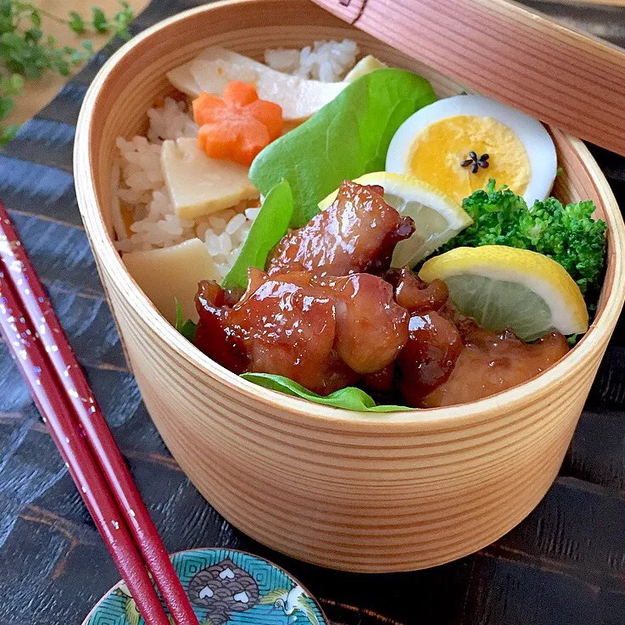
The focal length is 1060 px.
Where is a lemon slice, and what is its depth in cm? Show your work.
Position in the image: (510, 289)
Opposite edges: (424, 264), (587, 315)
Size in the image = √((587 - 424)² + (315 - 264)²) = 171 px
Actual size ≈ 4.1 cm
Depth = focal length × actual size / size in the image = 1060 × 4.1 / 171 = 25.4 cm
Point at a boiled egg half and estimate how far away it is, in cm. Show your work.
Position in the image: (474, 147)
Opposite edges: (393, 137), (555, 158)
Size in the image = √((555 - 393)² + (158 - 137)²) = 163 px
Actual size ≈ 4.7 cm
Depth = focal length × actual size / size in the image = 1060 × 4.7 / 163 = 30.6 cm
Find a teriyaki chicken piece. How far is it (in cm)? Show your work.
Position in the image: (345, 237)
Opposite edges: (267, 269), (410, 218)
Size in the image = √((410 - 267)² + (269 - 218)²) = 152 px
Actual size ≈ 3.7 cm
Depth = focal length × actual size / size in the image = 1060 × 3.7 / 152 = 25.8 cm
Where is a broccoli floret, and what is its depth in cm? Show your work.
Position in the image: (539, 232)
Opposite edges: (463, 205), (604, 254)
Size in the image = √((604 - 463)² + (254 - 205)²) = 149 px
Actual size ≈ 3.8 cm
Depth = focal length × actual size / size in the image = 1060 × 3.8 / 149 = 27.0 cm
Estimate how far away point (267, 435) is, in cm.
23.6
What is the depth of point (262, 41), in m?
0.361
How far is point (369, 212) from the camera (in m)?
0.256
